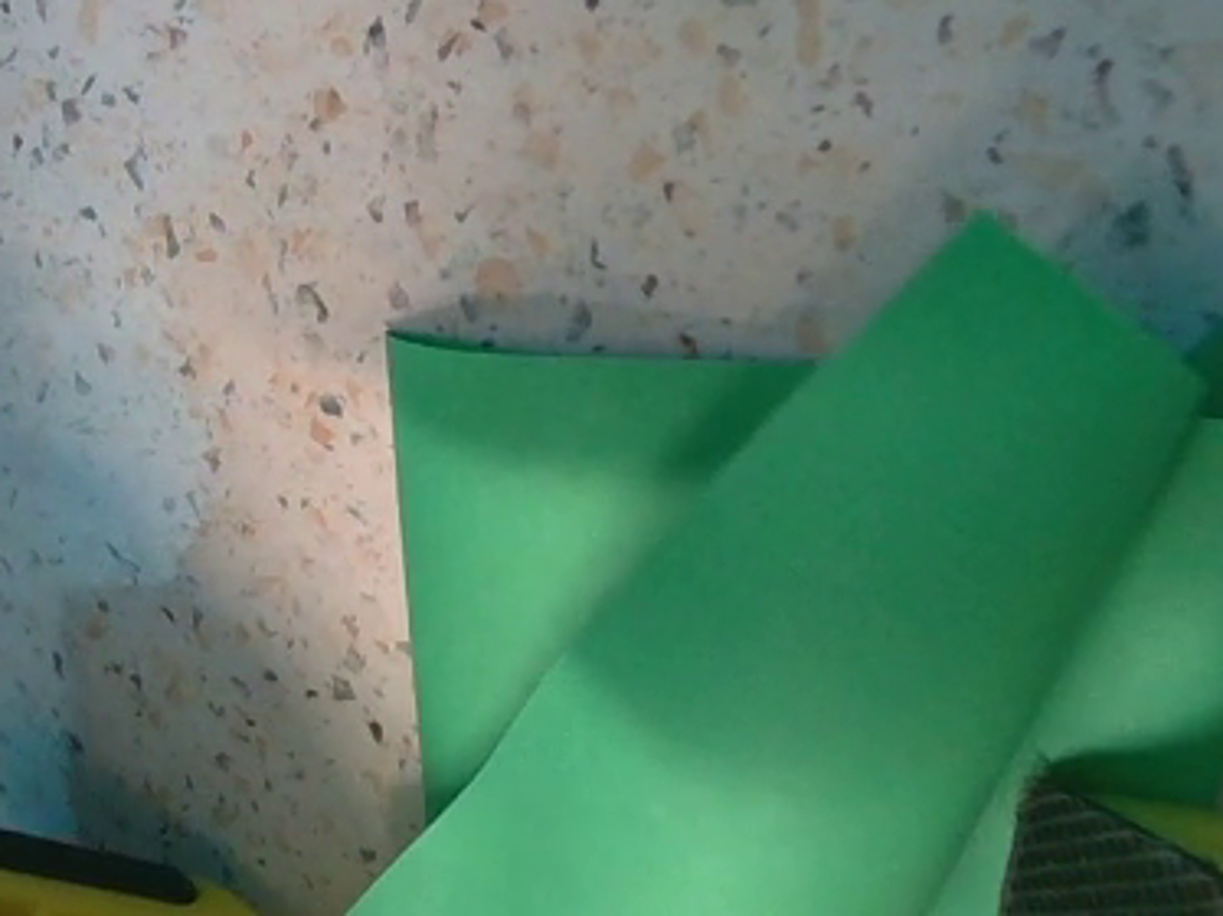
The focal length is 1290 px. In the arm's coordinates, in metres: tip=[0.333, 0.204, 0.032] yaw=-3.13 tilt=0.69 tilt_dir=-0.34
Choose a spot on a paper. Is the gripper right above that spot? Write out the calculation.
Paper: pixel (842, 665)
Spot straight below the gripper: (573, 776)
Offset right in the image ≈ 0.021 m
Offset up in the image ≈ 0.015 m
Image right, in the arm's axes = (cos(yaw), sin(yaw)) = (cos(-3.13), sin(-3.13)) = (-1.000, -0.012)
Image up, in the arm's axes = (-sin(yaw), cos(yaw)) = (0.012, -1.000)
Move = offset right · image right + offset up · image up = 0.021 · (-1.000, -0.012) + 0.015 · (0.012, -1.000) = (-0.021, -0.015) m
Goal = tip + move = (0.333, 0.204) + (-0.021, -0.015) = (0.312, 0.189) m
Distance to move = √((-0.021)² + (-0.015)²) = 0.026 m
Lined up (within 0.02 m)? 0.026 ≥ 0.02, so no
